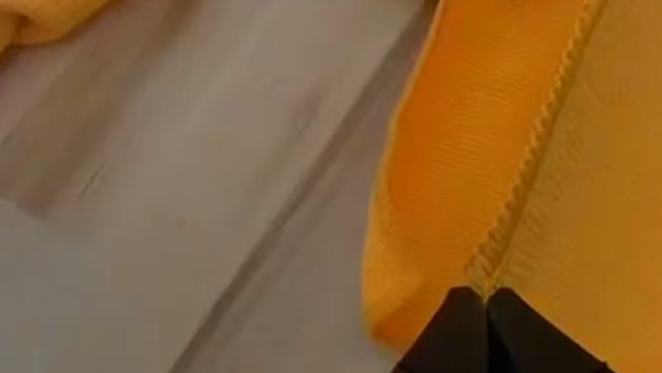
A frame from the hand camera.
The distance from the camera to the point at <157, 118> comes out to 202 millimeters.
The point at <651, 235> lies at roughly 170 millimeters from the camera.
The distance from the camera to the point at <598, 295> is 166 millimeters.
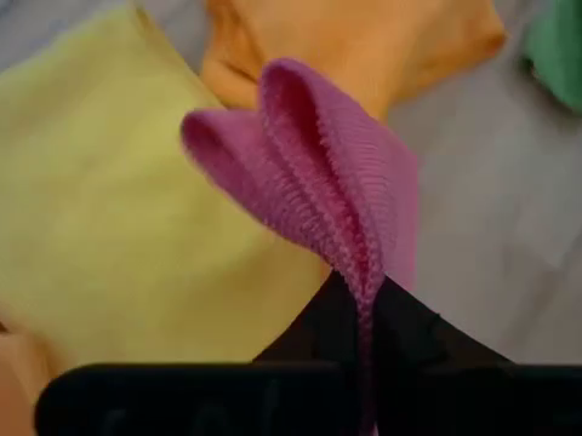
The distance from the camera to the point at <24, 237> comes out to 181 millimeters.
The point at <216, 217> lies at roughly 194 millimeters from the camera.
The distance from the camera to the point at <16, 105> is 193 millimeters.
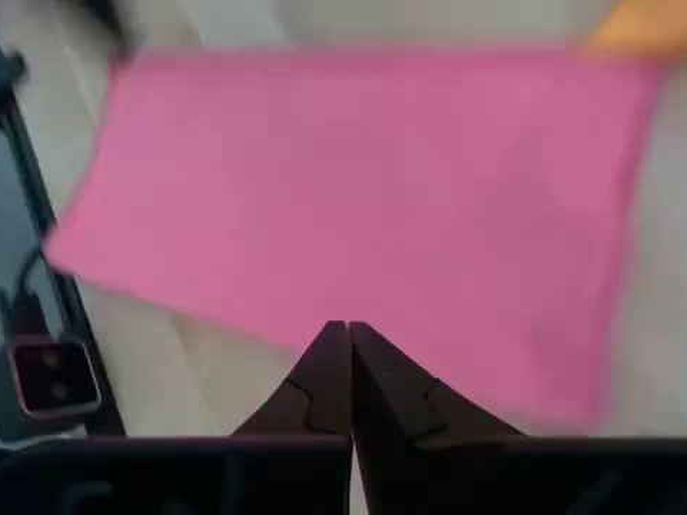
The distance from the camera to the point at <415, 248> comes out to 205 millimeters.
The point at <467, 332> lies at roughly 190 millimeters from the camera.
The distance from the camera to the point at <588, 321> is 175 millimeters.
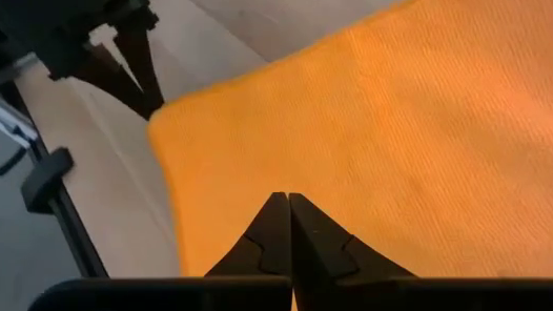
The distance from the camera to the point at <173, 207> comes out to 243 millimeters.
The point at <372, 236> lies at roughly 189 millimeters from the camera.
The distance from the camera to the point at <230, 229> is 222 millimeters.
